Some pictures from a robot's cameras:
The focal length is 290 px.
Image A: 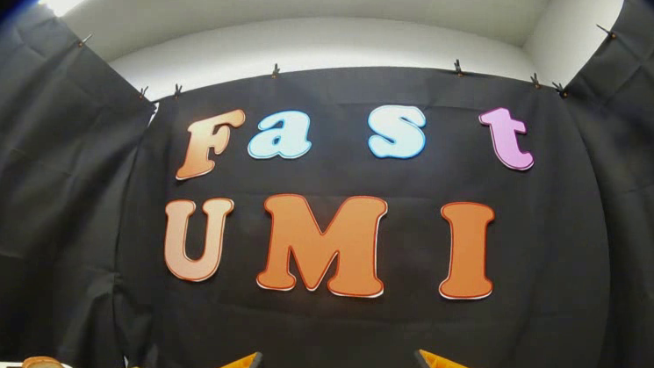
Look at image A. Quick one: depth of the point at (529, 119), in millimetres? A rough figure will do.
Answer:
928 millimeters
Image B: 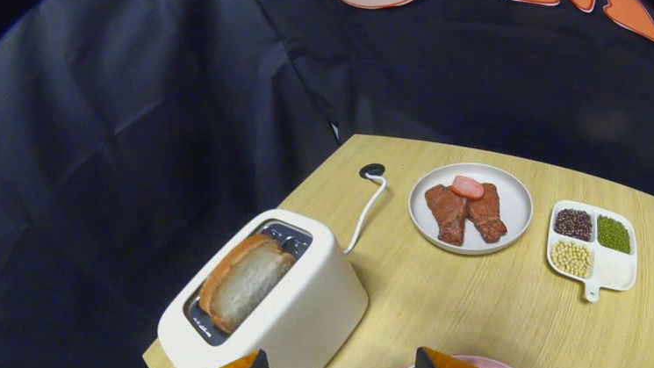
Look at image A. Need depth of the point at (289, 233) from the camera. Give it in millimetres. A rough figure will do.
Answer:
878 millimeters
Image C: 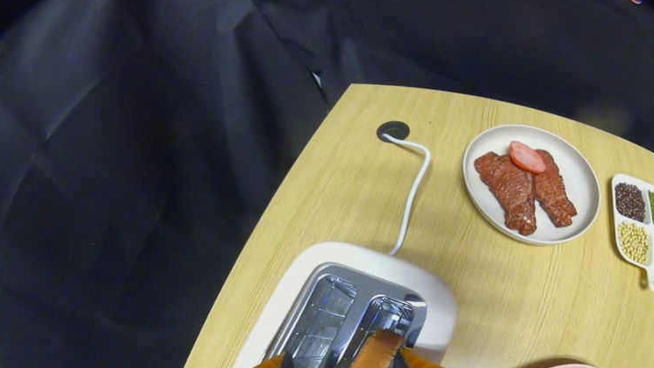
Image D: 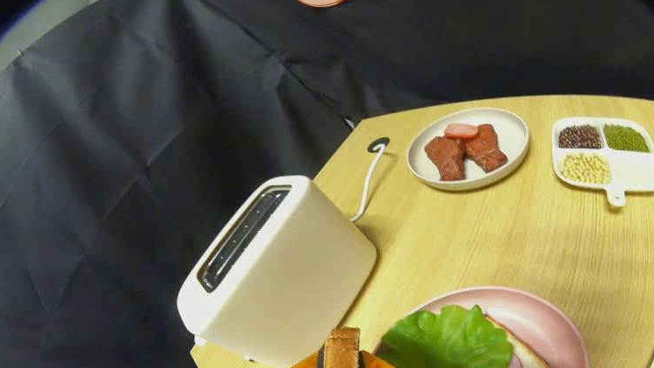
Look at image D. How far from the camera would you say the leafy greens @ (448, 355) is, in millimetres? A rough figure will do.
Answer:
187 millimeters
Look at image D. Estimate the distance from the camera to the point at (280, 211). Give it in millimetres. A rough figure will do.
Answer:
274 millimeters
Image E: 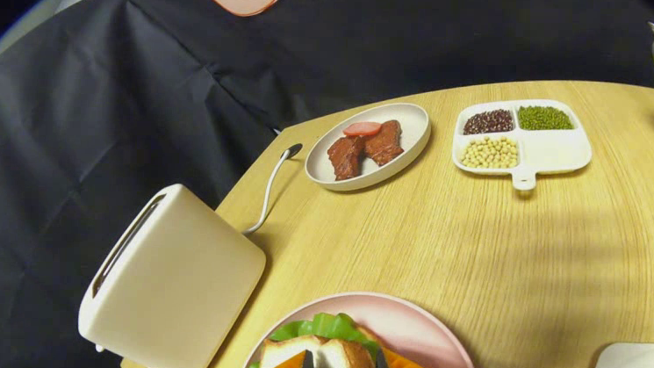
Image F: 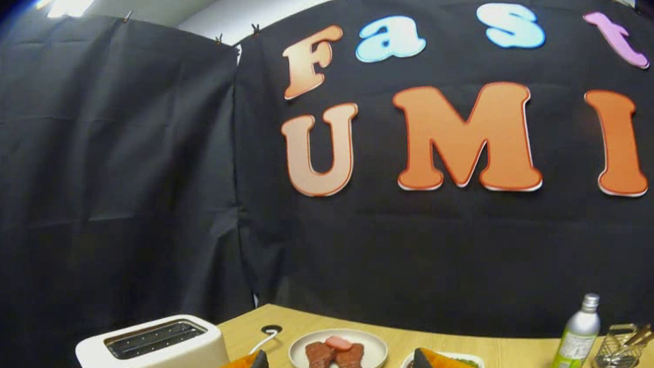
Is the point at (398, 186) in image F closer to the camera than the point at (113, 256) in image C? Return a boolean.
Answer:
False
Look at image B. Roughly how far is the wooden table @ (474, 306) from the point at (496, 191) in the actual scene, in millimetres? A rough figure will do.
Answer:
237 millimeters
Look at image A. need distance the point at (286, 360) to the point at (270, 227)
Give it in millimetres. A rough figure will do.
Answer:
485 millimeters
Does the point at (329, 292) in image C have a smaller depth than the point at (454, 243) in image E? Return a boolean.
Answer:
True
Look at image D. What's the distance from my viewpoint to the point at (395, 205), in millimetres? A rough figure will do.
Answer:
440 millimeters
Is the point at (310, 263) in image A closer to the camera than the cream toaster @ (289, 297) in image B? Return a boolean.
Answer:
False
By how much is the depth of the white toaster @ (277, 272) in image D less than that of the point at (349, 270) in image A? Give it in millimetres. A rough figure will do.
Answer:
524 millimeters
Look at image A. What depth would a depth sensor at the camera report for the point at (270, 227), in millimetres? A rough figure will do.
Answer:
910 millimeters
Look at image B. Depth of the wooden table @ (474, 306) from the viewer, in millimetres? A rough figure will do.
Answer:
301 millimeters
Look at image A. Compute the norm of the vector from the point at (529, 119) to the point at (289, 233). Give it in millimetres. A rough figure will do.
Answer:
1050 millimeters
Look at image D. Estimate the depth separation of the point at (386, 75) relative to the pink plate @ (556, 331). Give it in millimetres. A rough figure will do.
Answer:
739 millimeters
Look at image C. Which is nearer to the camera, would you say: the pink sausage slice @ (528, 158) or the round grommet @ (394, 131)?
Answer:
The pink sausage slice
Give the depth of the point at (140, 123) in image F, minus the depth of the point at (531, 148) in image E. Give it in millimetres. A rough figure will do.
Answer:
673 millimeters
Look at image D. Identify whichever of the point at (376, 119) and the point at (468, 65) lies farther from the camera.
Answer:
The point at (376, 119)
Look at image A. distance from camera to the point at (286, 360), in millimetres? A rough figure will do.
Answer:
697 millimeters
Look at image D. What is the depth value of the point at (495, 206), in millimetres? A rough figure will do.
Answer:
316 millimeters
